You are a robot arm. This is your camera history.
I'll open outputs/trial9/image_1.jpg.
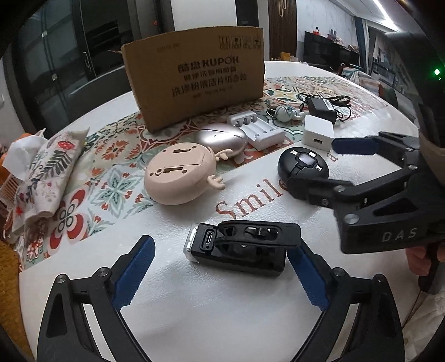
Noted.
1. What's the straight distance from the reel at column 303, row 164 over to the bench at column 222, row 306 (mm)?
about 136 mm
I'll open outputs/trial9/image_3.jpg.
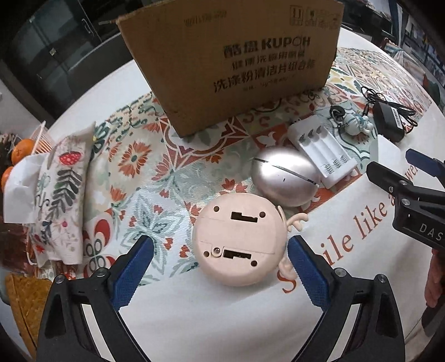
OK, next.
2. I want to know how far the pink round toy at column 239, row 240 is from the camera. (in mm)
about 109 mm
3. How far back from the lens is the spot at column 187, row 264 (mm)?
about 141 mm
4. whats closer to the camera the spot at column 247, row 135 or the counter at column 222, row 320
the counter at column 222, row 320
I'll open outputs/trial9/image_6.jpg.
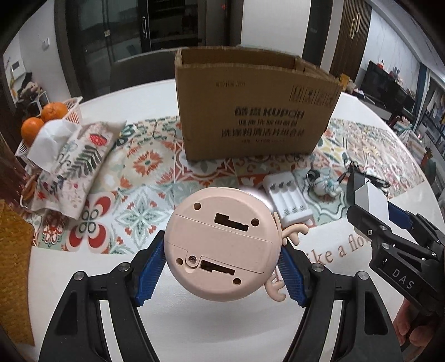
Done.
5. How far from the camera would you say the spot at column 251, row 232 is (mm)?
about 84 mm
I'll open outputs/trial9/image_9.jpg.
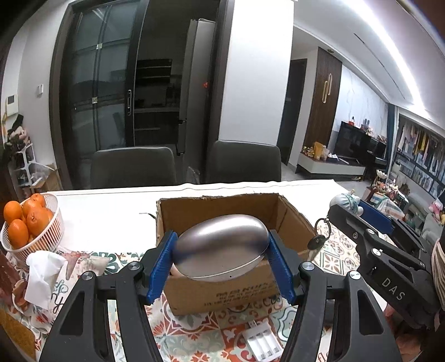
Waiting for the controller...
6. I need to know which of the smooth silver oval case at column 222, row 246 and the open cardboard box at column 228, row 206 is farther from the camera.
the open cardboard box
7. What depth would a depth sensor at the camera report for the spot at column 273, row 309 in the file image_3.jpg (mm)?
about 115 mm
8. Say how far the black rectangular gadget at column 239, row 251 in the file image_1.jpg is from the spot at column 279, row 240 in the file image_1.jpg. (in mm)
about 29 mm
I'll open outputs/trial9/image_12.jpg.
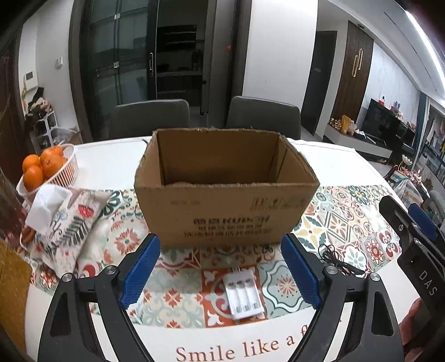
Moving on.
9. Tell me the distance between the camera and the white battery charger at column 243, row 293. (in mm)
about 217 mm
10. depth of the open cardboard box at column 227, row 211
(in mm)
about 207 mm
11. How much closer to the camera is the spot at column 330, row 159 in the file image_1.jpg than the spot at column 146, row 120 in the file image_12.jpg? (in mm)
421 mm
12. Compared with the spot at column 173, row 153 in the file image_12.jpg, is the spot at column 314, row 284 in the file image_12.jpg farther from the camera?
no
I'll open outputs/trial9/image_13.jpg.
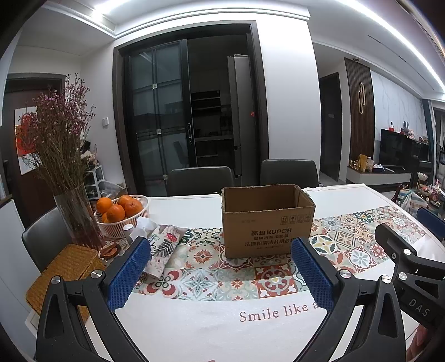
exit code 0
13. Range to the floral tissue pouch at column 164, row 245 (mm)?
about 433 mm
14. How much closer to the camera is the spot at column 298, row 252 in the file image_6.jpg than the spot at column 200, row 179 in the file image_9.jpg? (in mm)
1702 mm
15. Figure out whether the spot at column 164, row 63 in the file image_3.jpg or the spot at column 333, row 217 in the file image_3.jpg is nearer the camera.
the spot at column 164, row 63 in the file image_3.jpg
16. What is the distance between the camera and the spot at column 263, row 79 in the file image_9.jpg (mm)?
about 1197 mm
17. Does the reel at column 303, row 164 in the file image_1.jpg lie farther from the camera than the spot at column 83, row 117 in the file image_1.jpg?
no
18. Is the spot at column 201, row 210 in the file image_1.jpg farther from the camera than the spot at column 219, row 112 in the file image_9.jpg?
no
